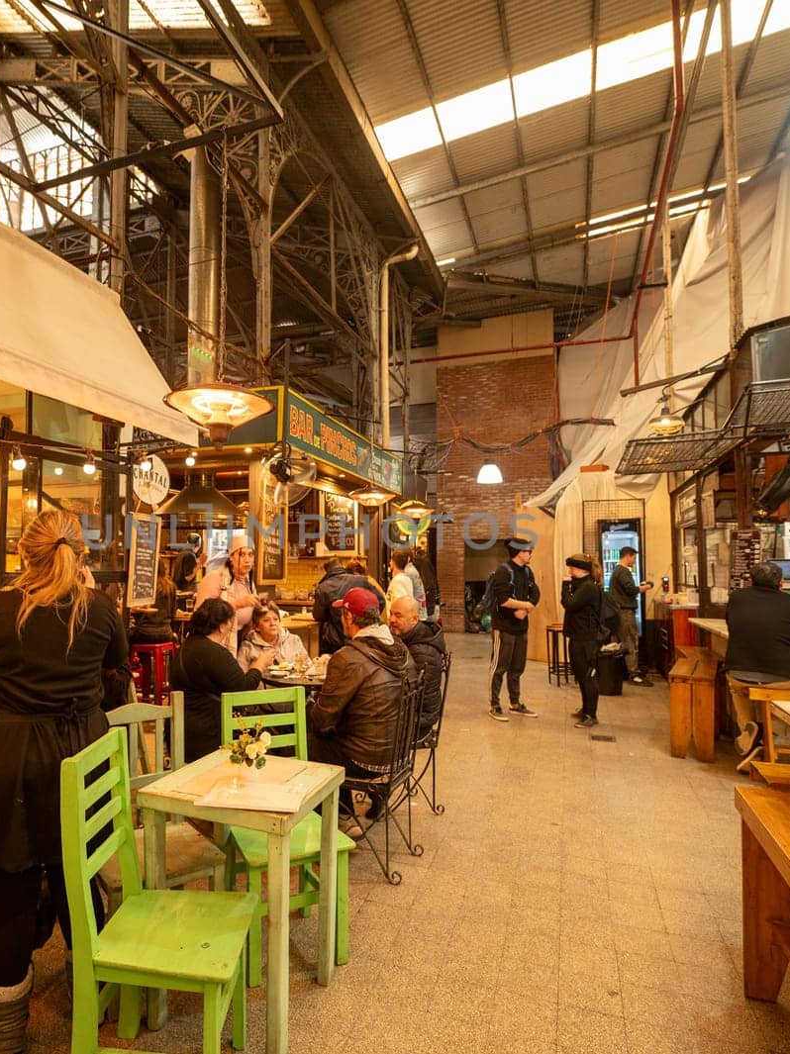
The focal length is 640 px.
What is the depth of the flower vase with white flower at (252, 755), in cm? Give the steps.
Edges: (241, 729), (241, 786)
Real size ≈ 22.3 cm
Size in the image = 786 − 729 = 57 px
Distance from the camera = focal length × real size / size in the image = 640 × 22.3 / 57 = 250.4 cm
